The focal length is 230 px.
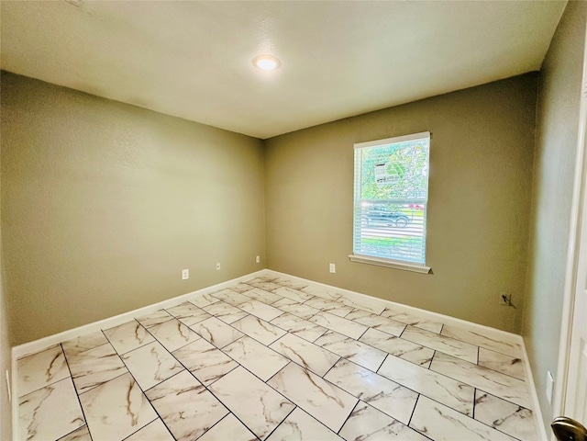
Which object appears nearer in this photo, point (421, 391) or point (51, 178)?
point (421, 391)

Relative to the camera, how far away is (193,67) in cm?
190

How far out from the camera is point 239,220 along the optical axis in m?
3.81

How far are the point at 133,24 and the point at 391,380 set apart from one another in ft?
9.77

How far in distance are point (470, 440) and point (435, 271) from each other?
60.6 inches

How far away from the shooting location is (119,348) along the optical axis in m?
2.13

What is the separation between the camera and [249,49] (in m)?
1.69

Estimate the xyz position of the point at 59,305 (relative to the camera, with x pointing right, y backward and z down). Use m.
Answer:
(-2.23, -2.22, 0.81)

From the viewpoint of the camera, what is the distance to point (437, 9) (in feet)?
4.43

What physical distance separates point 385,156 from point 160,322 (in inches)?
128

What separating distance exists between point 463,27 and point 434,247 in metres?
1.91

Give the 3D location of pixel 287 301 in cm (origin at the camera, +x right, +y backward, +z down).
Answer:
(-8, -312, 109)

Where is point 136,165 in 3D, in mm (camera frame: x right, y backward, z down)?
(-1805, -2672, -626)

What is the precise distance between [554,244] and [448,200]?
1.19 m

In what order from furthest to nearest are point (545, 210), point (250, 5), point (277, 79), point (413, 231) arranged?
point (413, 231) > point (277, 79) > point (545, 210) > point (250, 5)

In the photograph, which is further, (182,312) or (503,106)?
(182,312)

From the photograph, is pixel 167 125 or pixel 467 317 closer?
pixel 467 317

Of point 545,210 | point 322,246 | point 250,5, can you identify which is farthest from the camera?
point 322,246

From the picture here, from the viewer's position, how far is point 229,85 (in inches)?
87.0

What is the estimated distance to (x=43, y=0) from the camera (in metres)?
1.27

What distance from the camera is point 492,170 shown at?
7.18 feet

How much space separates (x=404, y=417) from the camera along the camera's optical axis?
1.43 metres

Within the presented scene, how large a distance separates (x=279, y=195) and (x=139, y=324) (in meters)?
2.56
